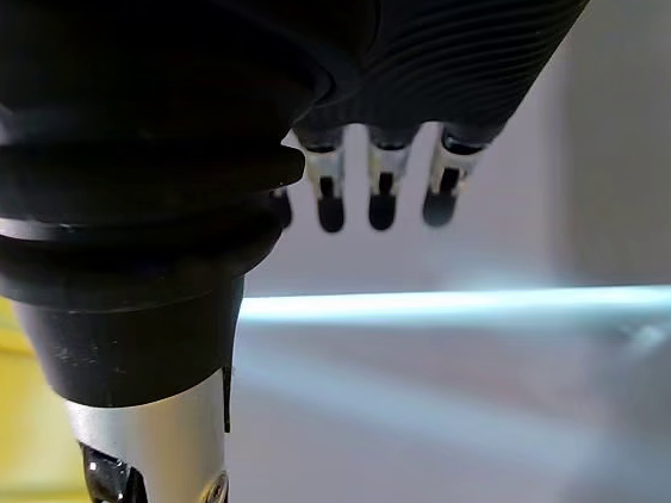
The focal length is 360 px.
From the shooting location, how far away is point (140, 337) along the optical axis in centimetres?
6.4

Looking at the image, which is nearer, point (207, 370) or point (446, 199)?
point (207, 370)

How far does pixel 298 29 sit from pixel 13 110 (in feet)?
0.118

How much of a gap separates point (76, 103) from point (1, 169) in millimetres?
14

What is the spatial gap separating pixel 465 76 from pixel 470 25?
13 mm

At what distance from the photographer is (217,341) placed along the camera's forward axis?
77 mm

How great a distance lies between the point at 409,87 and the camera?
0.077 meters

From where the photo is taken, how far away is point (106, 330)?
0.061 metres

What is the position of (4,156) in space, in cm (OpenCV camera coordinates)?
(-4.1, -1.2, 4.5)

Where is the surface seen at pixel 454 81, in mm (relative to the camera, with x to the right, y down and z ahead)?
(24, -34, 74)

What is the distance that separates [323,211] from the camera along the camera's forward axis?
190 mm

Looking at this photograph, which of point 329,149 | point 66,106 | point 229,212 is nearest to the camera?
point 66,106

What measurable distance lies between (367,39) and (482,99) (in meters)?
0.033

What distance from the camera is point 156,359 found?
68mm

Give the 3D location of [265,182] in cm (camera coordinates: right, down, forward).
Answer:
(-1.2, -1.2, 6.3)

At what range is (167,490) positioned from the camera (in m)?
0.078

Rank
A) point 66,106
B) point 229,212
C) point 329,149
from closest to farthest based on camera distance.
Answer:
point 66,106 < point 229,212 < point 329,149

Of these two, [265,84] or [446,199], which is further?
[446,199]

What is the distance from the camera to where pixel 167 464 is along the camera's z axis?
79 mm

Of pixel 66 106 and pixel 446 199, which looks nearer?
pixel 66 106

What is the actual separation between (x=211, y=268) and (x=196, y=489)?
0.059 m

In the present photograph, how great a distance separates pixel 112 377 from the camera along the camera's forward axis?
0.066 meters

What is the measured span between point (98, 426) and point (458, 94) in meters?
0.101
